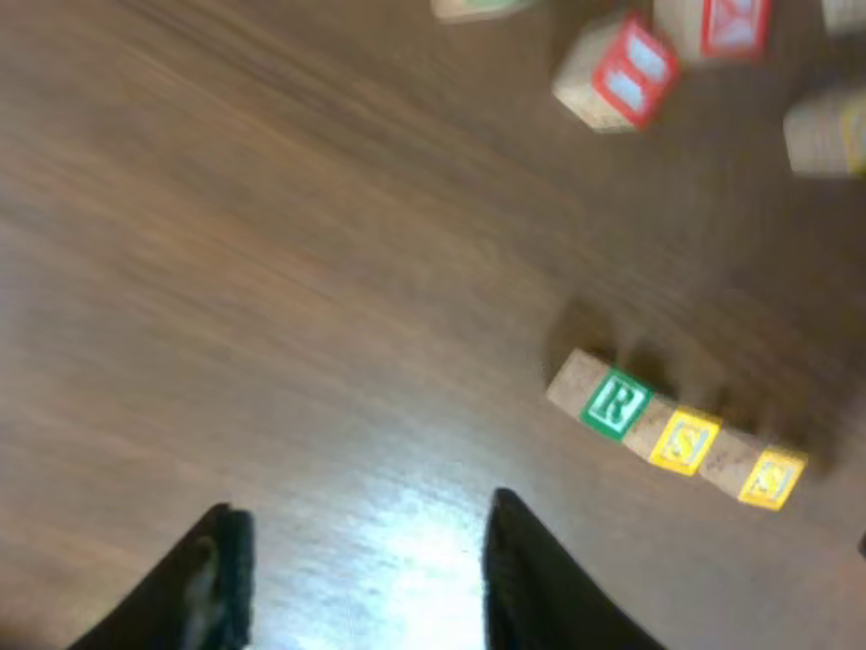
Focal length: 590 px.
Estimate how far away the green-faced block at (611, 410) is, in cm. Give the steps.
Actual size ≈ 3.0 cm
Opposite edges: (599, 430), (633, 379)
Apparent size = √((633 - 599)² + (430 - 379)²) = 61 px
Depth = focal length × actual size / apparent size = 590 × 3.0 / 61 = 29.0 cm
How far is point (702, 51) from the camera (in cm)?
24.2
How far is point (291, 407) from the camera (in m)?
0.287
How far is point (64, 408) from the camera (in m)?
0.267
